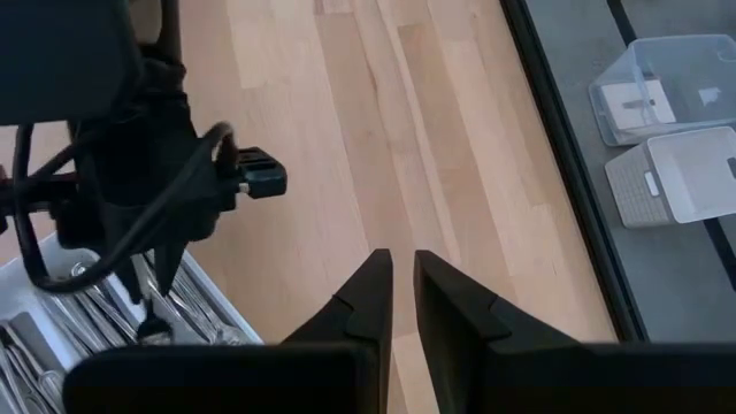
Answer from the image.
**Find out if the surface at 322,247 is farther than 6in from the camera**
Yes.

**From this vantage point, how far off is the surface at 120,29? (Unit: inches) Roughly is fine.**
5in.

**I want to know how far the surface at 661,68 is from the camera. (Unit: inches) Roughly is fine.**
58in.

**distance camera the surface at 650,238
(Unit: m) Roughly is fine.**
1.44m.

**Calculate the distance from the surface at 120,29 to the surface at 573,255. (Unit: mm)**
443mm.

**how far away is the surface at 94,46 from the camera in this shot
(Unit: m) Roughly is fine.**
0.12m.

